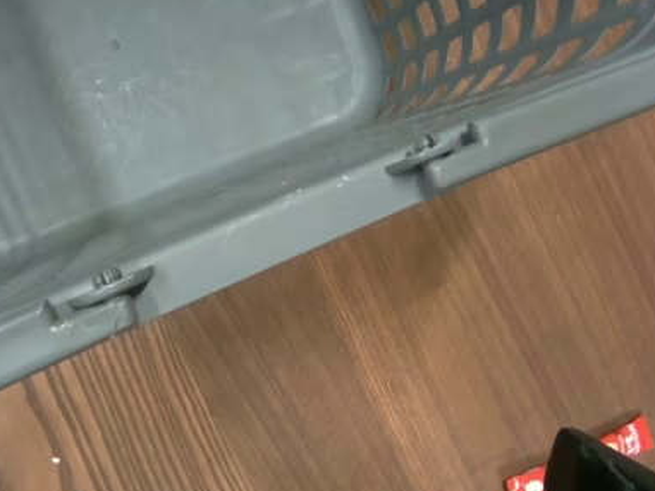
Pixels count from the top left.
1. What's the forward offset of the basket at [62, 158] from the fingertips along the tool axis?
Roughly 307 mm.
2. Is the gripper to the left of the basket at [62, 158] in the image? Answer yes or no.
No
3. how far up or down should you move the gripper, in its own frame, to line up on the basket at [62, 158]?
Down: 31 mm.
